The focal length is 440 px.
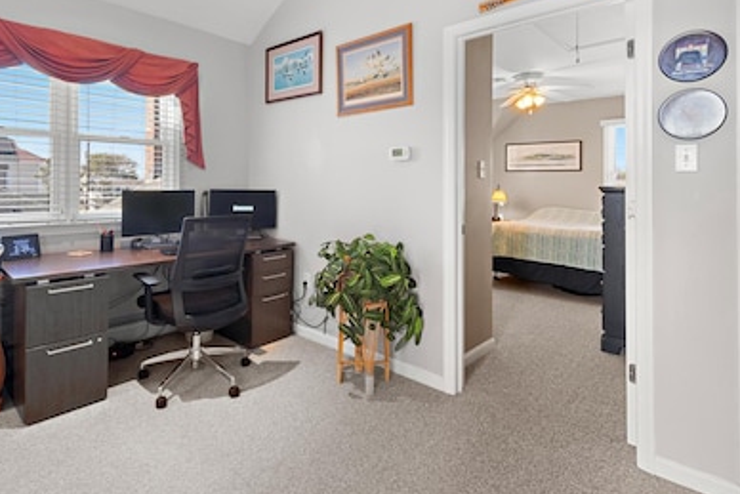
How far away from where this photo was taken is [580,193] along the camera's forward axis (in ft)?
22.8

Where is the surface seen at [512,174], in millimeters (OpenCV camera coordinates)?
(2211, -1257, 7549)

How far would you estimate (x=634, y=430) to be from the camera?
236 centimetres

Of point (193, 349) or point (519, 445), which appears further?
point (193, 349)

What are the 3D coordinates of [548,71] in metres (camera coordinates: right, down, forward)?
(1.99, -2.07, 5.27)

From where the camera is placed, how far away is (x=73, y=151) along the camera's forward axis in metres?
2.75

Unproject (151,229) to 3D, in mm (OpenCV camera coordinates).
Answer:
(-1578, -134, 2944)

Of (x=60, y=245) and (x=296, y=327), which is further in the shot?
(x=296, y=327)

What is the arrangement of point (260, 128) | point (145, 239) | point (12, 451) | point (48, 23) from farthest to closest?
point (260, 128), point (145, 239), point (48, 23), point (12, 451)

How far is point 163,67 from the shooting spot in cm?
303

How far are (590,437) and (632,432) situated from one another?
18 cm

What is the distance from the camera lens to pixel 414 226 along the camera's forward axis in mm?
2872

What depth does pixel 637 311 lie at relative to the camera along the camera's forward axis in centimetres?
220

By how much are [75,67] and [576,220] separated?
5975 mm

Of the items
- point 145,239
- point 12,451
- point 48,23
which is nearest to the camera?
point 12,451

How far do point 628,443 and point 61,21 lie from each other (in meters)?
4.02

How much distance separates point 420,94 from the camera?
2.72m

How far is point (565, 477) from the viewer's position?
6.95 feet

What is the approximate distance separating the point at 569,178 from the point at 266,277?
5399 millimetres

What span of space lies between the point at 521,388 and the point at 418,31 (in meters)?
2.25

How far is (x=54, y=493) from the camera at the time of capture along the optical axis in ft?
5.62

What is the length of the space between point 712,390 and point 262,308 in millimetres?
2486

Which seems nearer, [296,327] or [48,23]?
[48,23]
